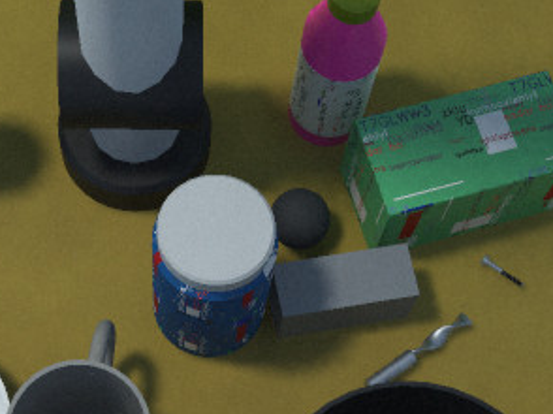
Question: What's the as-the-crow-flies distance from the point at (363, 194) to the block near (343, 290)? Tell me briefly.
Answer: approx 7.1 cm

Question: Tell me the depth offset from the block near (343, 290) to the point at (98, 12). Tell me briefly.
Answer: About -14.3 cm.

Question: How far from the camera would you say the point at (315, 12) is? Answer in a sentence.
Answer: The point at (315, 12) sits about 80.7 cm away.

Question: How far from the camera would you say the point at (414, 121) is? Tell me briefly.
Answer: Looks like 83.4 cm.

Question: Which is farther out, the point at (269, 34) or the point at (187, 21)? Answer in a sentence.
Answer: It's the point at (269, 34).

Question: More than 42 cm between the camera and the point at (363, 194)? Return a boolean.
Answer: true

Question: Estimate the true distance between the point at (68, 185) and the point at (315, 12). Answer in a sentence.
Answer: The distance is about 20.5 cm.

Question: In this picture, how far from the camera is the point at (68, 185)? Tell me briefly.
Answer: About 88.0 cm.

